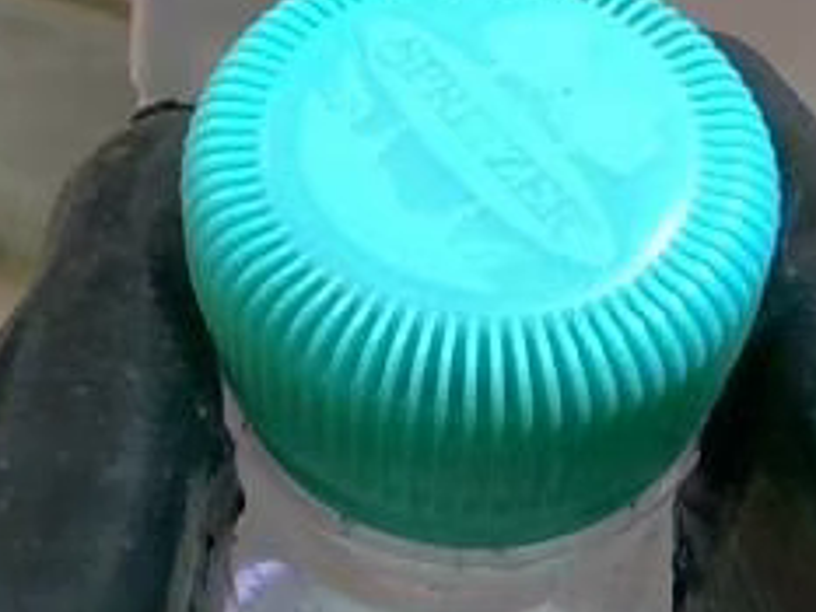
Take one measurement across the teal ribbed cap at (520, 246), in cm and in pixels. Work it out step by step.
Physical size ≈ 2.9 cm
Edges: (190, 246), (772, 246)
Size in pixels = 772 - 190 = 582 px
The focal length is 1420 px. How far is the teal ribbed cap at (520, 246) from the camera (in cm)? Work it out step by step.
Distance = focal length · physical size / size in pixels = 1420 · 2.9 / 582 = 7.1 cm
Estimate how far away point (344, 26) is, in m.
0.08
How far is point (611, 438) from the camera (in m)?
0.07
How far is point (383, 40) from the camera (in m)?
0.08
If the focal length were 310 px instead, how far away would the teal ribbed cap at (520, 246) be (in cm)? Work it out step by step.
Distance = focal length · physical size / size in pixels = 310 · 2.9 / 582 = 1.5 cm
